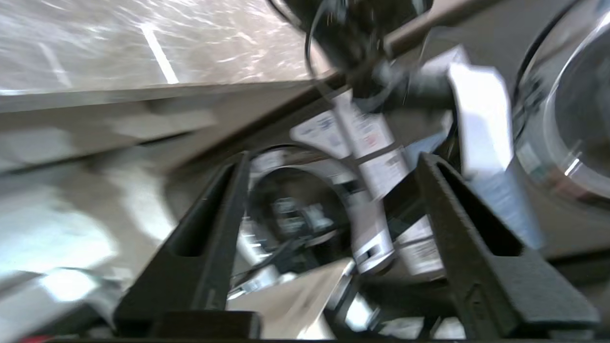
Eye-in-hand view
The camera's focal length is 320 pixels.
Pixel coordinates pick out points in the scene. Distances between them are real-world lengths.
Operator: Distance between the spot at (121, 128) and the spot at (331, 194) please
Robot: about 610 mm
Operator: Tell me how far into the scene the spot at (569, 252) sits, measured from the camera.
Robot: about 722 mm
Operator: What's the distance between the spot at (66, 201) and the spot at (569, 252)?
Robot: about 1472 mm
